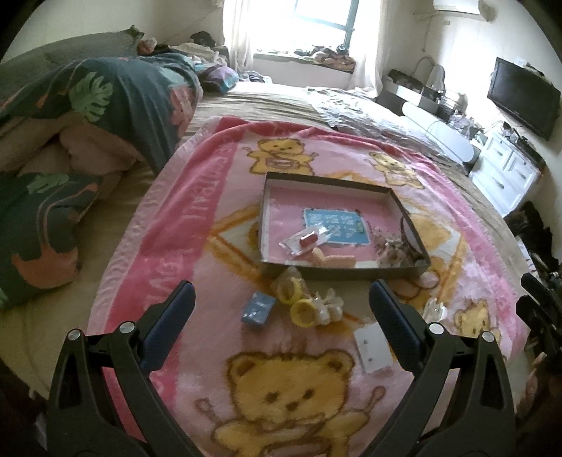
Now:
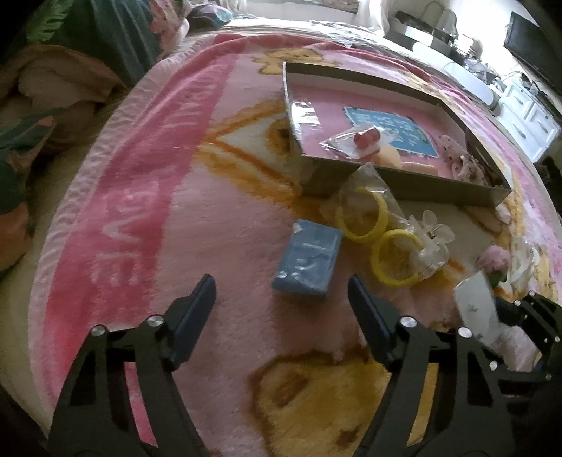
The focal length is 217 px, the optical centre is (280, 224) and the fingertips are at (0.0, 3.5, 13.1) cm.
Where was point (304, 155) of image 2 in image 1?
[261, 260]
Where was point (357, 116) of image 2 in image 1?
[311, 217]
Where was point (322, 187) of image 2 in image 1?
[272, 274]
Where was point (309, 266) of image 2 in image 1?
[257, 312]
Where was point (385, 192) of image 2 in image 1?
[301, 280]
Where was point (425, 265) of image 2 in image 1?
[321, 318]
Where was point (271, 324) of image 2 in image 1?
[238, 337]
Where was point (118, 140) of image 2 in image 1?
[150, 218]
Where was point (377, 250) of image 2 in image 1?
[295, 308]
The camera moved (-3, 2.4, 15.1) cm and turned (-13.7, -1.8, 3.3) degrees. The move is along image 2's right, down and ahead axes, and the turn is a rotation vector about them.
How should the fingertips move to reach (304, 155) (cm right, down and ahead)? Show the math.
In image 1: (261, 260)
Lens distortion: small
Corrected for the turn = (261, 260) rotated by (13.7, 1.8, -3.3) degrees = (269, 209)
Disparity in y = 209 - 155 = 54 px
Pixels from centre = 209 - 224 = -15 px
Depth = (focal length * move down - pixels from centre * move ahead) / disparity = (217 * 2.4 - (-15) * 15.1) / 54 = (520.8 - (-226.5)) / 54 = 747.3 / 54 = 13.8 cm
Right of the camera ≈ 1.6 cm
Down from the camera ≈ -4.6 cm
Offset = (right, down, depth) - fingertips = (1.6, -4.6, 13.8) - (0.0, 3.5, 13.1) = (1.6, -8.1, 0.7) cm
Would closing now pinch that exact spot? no
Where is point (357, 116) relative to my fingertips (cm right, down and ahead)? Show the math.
In image 1: (311, 217)
Lens distortion: too large to triangulate
Depth by eye ≈ 24.0 cm
Right of the camera ≈ 9.9 cm
Down from the camera ≈ -13.7 cm
Offset = (right, down, depth) - fingertips = (9.9, -13.7, 24.0) - (0.0, 3.5, 13.1) = (9.9, -17.2, 10.9) cm
Would closing now pinch that exact spot? no
